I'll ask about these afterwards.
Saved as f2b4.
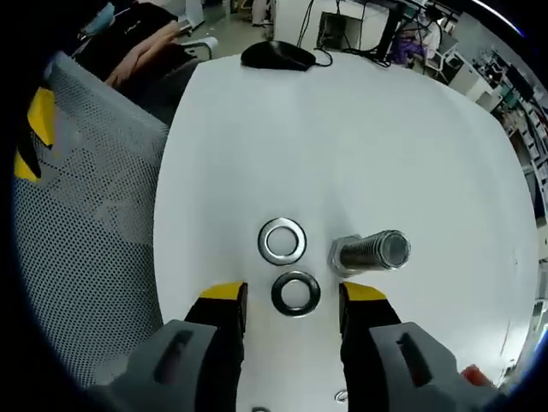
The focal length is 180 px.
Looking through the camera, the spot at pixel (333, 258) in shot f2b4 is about 5.0 inches away.
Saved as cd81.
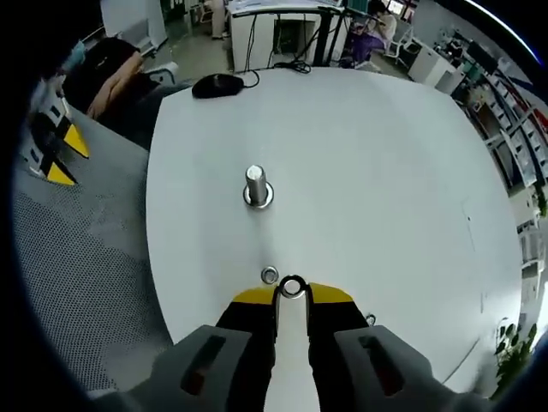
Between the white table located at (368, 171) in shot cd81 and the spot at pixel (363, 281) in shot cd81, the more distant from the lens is the white table located at (368, 171) in shot cd81.
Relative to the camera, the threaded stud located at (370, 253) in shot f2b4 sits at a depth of 3.0 inches.
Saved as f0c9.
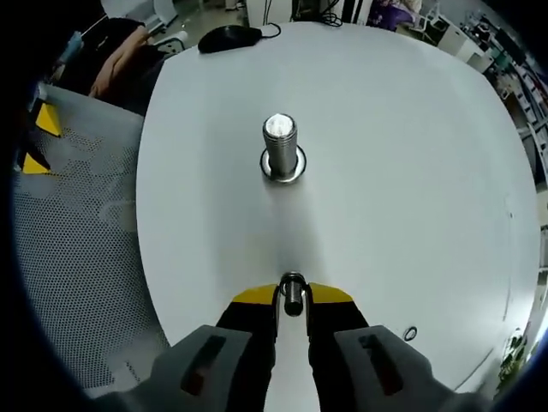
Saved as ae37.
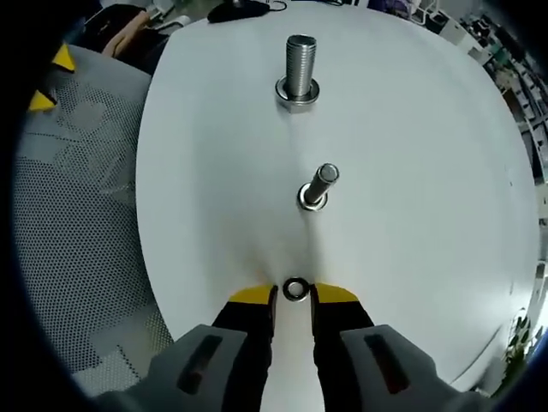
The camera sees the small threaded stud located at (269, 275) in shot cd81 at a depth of 7.8 inches.
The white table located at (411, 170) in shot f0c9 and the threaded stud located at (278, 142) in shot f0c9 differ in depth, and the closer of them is the threaded stud.
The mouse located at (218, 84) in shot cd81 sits 11.2 inches from the camera.
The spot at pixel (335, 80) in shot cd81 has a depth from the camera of 13.7 inches.
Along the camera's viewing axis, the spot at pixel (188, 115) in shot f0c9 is 6.9 inches out.
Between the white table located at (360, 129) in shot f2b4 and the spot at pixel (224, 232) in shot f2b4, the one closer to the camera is the spot at pixel (224, 232) in shot f2b4.
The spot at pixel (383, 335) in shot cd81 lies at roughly 1.7 inches from the camera.
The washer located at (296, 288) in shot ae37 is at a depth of 4.9 inches.
